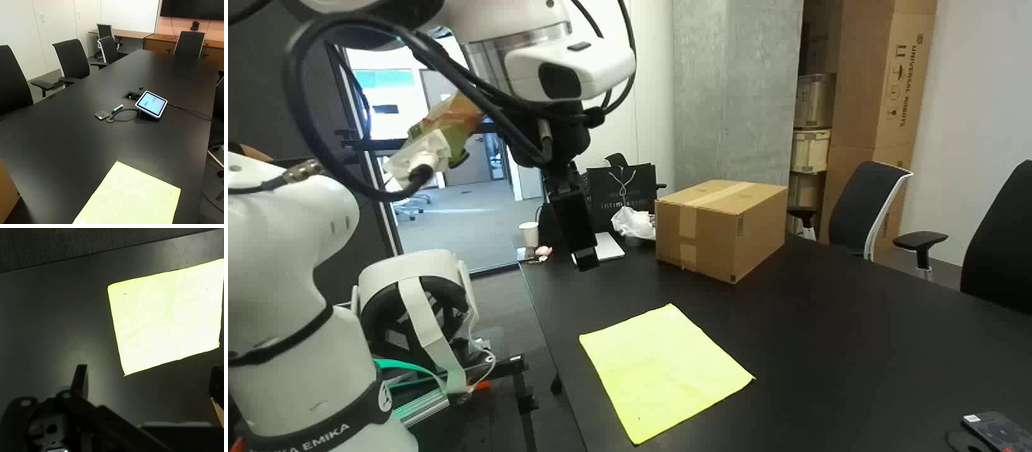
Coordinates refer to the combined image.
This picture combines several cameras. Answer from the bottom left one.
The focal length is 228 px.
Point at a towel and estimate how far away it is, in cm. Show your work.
Position in the image: (168, 318)
Edge pixels: (114, 331), (221, 306)
Span in pixels = √((221 − 114)² + (331 − 306)²) = 110 px
True span ≈ 36.1 cm
Depth = focal length × true span ÷ span in pixels = 228 × 36.1 ÷ 110 = 74.8 cm
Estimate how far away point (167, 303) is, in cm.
68.0
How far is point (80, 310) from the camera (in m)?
0.622
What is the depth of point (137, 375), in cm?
78.5
